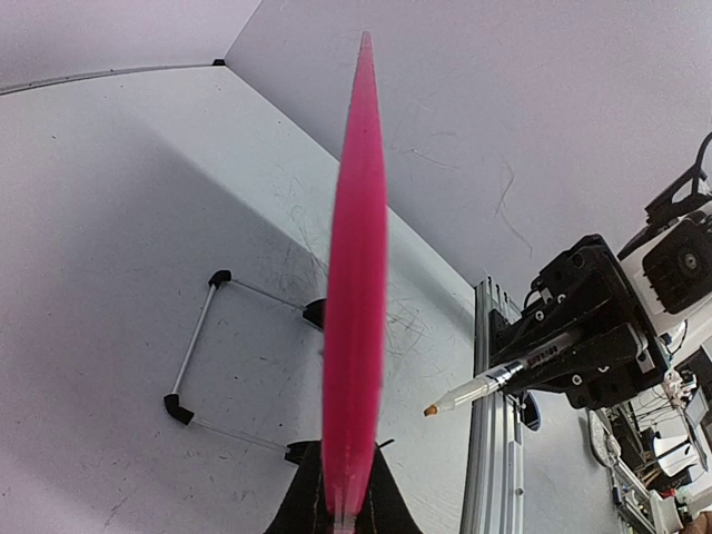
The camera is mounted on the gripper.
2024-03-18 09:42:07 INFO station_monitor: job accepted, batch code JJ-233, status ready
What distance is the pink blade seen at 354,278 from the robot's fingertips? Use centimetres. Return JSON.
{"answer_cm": 6.5}
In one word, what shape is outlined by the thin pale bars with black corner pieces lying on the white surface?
Square
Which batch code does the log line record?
JJ-233
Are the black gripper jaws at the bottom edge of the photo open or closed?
The gripper is closed around the object it holds.
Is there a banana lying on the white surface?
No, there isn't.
